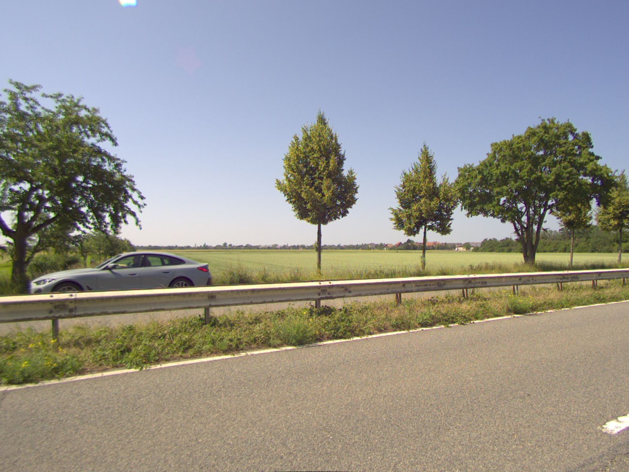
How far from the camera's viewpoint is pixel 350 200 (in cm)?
2567

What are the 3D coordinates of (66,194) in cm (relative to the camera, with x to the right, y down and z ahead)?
(-940, -152, 1471)

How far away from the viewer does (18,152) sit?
50.1ft

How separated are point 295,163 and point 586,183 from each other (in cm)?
2566

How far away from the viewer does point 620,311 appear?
8393mm

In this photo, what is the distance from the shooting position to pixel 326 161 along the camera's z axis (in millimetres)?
23615

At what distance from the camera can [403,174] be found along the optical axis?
99.3 ft

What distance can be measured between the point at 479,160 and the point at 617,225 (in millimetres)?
25700

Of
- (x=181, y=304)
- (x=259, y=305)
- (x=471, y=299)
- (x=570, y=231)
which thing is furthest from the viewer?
(x=570, y=231)

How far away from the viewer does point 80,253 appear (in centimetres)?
5658

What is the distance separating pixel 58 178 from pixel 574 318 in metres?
16.2

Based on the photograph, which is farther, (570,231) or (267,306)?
(570,231)

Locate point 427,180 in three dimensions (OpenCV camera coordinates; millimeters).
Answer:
(8339, -3961, 28673)

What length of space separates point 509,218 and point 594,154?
7.74m

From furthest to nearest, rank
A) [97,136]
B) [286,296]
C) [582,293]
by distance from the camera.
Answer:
[97,136]
[582,293]
[286,296]

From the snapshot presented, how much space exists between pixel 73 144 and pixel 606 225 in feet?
172

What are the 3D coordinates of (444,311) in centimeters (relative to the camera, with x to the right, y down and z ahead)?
(250, 141, 745)

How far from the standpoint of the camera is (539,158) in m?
31.2

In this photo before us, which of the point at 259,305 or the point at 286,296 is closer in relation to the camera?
the point at 286,296

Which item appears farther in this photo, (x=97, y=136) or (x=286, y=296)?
(x=97, y=136)

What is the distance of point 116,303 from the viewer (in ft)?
17.6

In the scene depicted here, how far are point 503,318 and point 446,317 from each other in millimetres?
1265

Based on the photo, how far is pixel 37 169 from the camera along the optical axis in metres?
16.3
